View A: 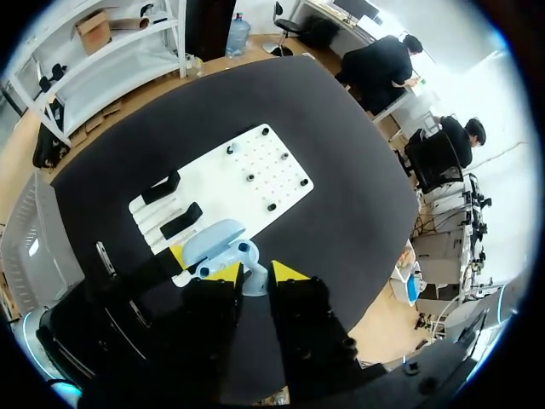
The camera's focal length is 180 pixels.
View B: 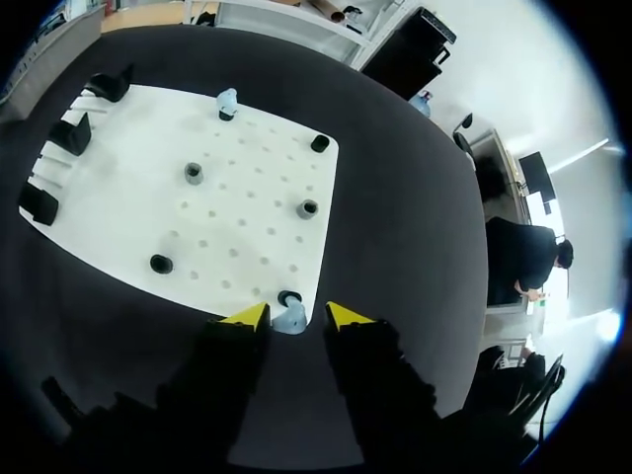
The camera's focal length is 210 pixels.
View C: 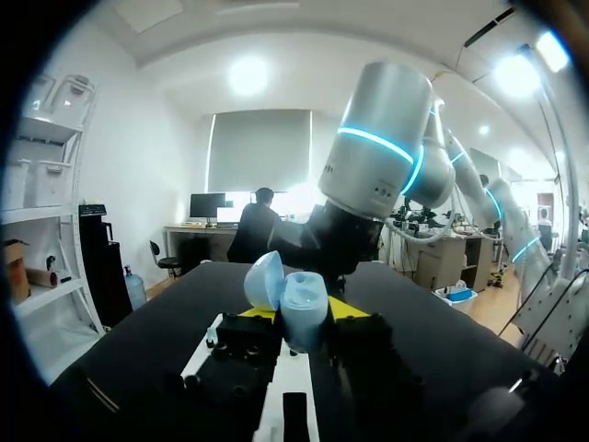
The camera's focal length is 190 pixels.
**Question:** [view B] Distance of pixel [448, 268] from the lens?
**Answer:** about 0.217 metres

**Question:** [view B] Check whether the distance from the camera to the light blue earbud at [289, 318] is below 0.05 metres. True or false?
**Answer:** false

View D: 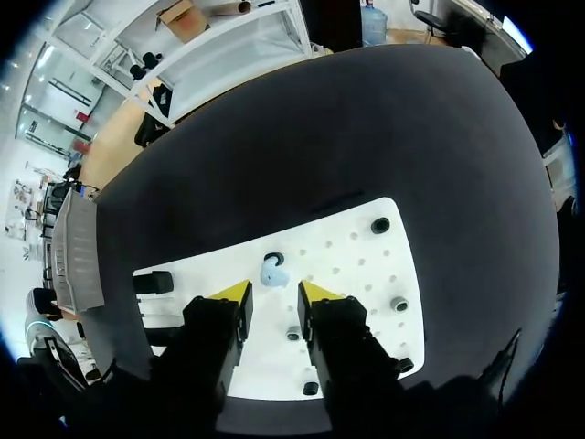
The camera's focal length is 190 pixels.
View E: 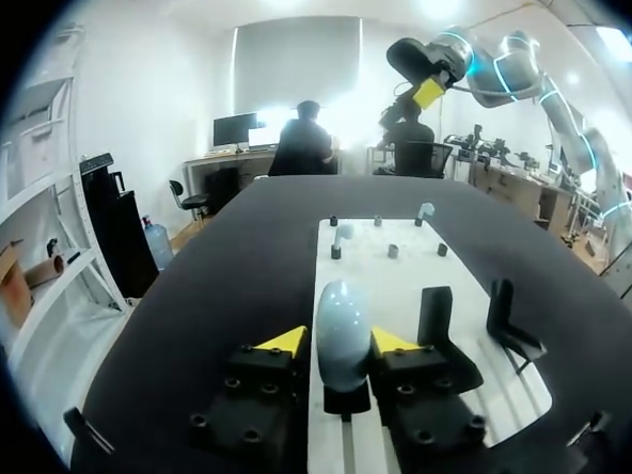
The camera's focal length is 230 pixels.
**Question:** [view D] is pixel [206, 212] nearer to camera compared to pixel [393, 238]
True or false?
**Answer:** false

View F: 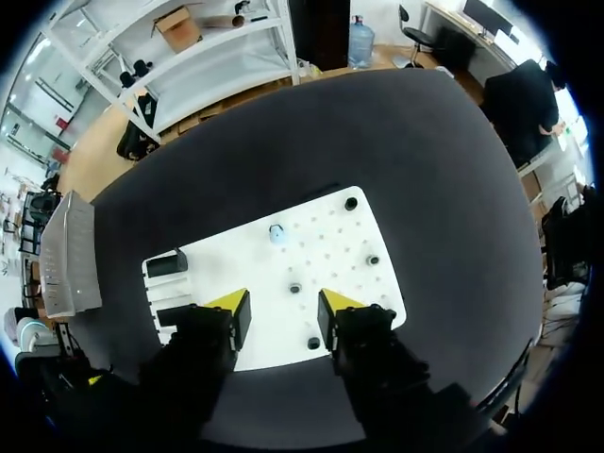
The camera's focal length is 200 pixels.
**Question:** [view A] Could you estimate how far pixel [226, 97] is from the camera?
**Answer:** about 0.337 metres

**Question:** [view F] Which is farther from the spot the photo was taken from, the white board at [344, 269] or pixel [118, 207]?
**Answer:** pixel [118, 207]

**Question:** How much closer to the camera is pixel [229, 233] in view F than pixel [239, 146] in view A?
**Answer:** 0.101 metres

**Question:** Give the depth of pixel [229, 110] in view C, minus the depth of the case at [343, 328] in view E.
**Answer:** 2.424 metres

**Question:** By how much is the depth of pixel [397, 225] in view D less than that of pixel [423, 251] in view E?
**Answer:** 0.106 metres

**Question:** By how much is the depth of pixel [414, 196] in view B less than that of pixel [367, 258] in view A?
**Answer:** 0.128 metres

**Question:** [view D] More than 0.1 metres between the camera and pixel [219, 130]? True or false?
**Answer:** true

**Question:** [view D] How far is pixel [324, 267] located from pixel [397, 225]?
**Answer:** about 0.063 metres

